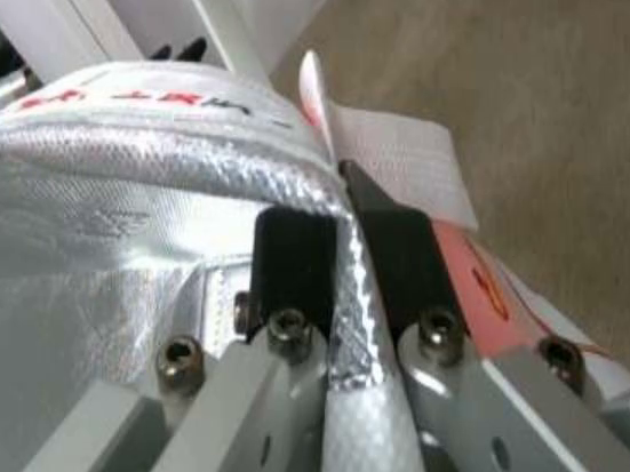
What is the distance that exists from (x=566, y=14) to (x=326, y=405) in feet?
3.341

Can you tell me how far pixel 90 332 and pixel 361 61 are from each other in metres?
1.117

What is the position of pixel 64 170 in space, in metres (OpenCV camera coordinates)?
(-0.065, -0.013, 0.140)

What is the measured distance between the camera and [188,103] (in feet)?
0.448

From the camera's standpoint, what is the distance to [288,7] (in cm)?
142.2

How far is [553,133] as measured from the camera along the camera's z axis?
2.823 feet

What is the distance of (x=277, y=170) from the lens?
4.81 inches

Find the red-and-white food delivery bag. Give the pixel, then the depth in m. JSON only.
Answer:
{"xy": [77, 218], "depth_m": 0.167}

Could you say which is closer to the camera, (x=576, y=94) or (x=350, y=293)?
(x=350, y=293)

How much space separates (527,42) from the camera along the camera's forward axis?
38.74 inches

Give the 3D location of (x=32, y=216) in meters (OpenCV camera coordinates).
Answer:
(-0.087, -0.004, 0.166)

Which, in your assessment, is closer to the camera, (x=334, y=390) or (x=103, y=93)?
(x=334, y=390)

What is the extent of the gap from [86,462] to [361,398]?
46 millimetres

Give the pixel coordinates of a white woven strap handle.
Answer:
[393, 156]

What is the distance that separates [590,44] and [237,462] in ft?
3.225

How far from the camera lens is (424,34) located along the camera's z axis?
1.164m

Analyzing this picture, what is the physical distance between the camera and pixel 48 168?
0.142m

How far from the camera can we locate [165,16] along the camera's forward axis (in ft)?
4.167
